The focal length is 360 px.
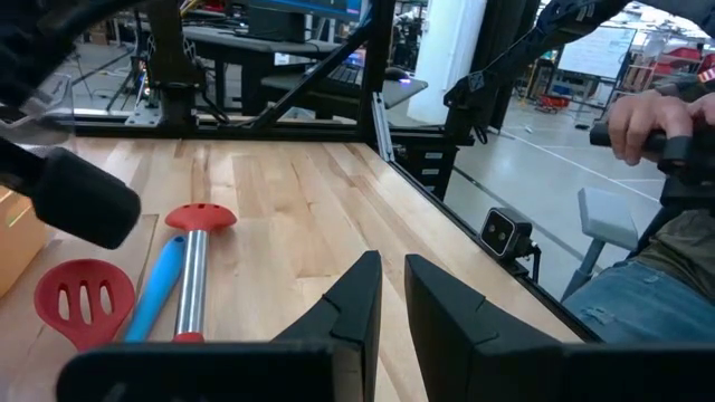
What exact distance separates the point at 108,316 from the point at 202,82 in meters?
0.493

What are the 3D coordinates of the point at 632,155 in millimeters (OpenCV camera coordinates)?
(272, -49, 357)

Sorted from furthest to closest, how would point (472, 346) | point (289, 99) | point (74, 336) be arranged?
point (289, 99) → point (74, 336) → point (472, 346)

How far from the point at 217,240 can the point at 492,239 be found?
1.000 feet

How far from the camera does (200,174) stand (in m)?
0.517

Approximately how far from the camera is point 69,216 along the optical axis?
0.488 ft

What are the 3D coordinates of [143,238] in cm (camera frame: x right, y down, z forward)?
(-21.8, 3.4, 36.0)

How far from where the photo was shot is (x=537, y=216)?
2.085m

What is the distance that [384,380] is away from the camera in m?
0.255

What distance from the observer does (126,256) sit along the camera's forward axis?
0.334 meters

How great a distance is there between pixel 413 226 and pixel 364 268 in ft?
1.251

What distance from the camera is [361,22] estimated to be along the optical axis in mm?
660

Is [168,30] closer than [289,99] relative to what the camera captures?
Yes

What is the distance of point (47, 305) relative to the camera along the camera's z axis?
0.233 metres

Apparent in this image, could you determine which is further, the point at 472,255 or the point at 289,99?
the point at 289,99

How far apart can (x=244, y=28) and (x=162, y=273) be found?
994mm

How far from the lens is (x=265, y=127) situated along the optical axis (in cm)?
69.0

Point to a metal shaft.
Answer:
(191,274)
